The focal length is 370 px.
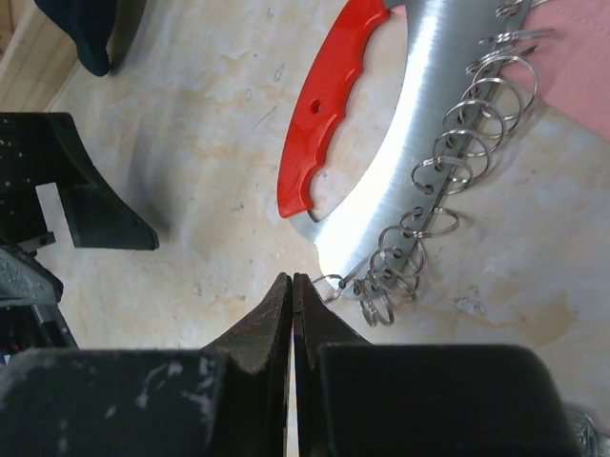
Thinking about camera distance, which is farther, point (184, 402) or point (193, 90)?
point (193, 90)

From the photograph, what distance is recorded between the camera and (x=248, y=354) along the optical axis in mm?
70

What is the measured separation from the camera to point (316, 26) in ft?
0.63

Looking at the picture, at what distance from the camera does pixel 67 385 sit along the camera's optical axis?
0.104 feet

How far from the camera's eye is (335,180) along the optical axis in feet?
0.60

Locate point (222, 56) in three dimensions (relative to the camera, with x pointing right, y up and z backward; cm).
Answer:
(-5.3, 11.3, -23.9)

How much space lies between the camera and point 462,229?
14.7 cm

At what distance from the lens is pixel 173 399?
31 millimetres

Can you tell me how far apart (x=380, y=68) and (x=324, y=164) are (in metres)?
0.05

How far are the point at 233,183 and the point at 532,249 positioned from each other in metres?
0.16

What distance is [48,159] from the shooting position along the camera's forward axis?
26.5cm

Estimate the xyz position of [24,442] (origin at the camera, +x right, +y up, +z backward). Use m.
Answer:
(-0.022, -0.016, -0.029)

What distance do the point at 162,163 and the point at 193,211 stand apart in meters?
0.06

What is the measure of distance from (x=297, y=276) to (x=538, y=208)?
9.0cm

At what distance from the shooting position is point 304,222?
0.20m

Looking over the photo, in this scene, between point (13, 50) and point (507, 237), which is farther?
point (13, 50)

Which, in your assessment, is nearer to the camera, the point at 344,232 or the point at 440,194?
the point at 440,194

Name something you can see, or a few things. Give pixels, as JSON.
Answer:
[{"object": "keyring", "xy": [428, 188]}]
